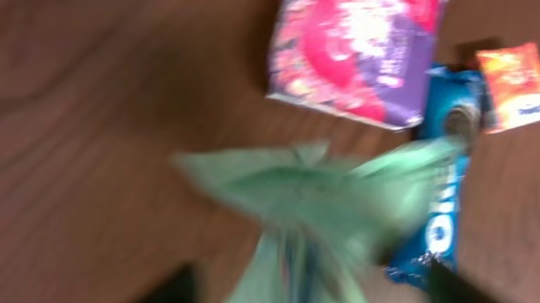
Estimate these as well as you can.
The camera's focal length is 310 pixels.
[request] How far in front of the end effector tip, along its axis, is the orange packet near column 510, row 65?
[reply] Still 22.4 cm.
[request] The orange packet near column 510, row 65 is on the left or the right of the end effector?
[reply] The answer is right.
